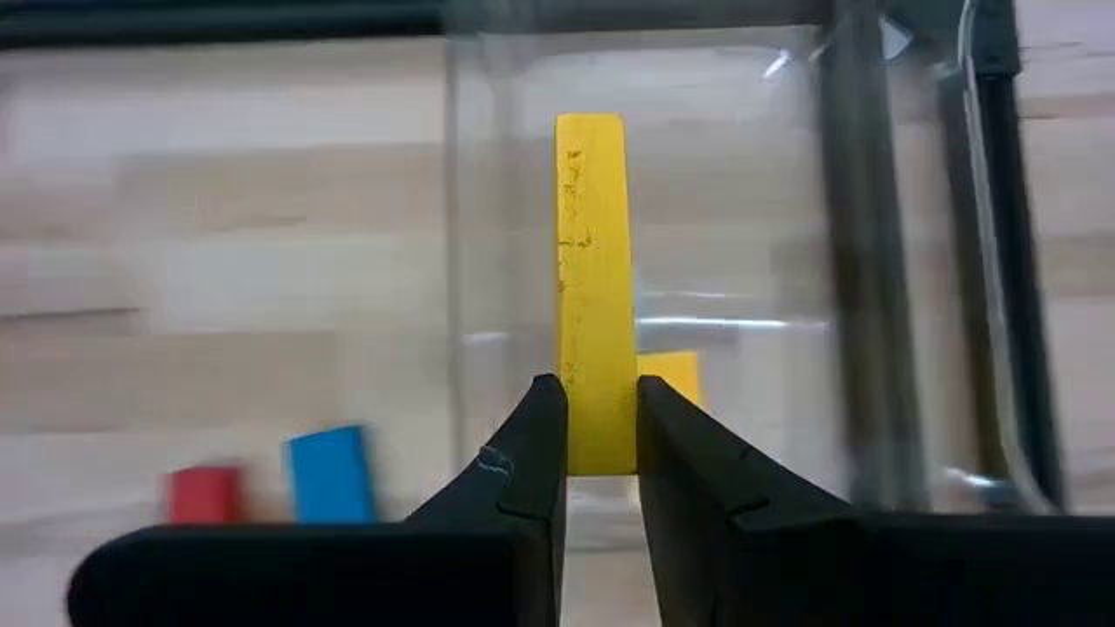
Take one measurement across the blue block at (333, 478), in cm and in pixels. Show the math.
Physical size: about 3.3 cm
Edges: (293, 484), (370, 473)
Size in pixels = sqrt((370 - 293)^2 + (484 - 473)^2) = 78 px
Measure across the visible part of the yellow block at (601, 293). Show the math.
Physical size: about 1.5 cm
Edges: (556, 296), (631, 292)
Size in pixels = sqrt((631 - 556)^2 + (296 - 292)^2) = 75 px
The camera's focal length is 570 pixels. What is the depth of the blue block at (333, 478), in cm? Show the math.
Depth = focal length * physical size / size in pixels = 570 * 3.3 / 78 = 24.1 cm
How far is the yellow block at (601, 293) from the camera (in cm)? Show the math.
Depth = focal length * physical size / size in pixels = 570 * 1.5 / 75 = 11.4 cm
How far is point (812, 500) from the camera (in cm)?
6.3
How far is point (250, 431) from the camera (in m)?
0.258
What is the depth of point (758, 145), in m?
0.266
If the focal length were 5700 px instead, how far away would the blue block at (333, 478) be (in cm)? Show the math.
Depth = focal length * physical size / size in pixels = 5700 * 3.3 / 78 = 241.2 cm
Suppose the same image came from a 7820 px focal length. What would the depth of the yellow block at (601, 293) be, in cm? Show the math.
Depth = focal length * physical size / size in pixels = 7820 * 1.5 / 75 = 156.4 cm
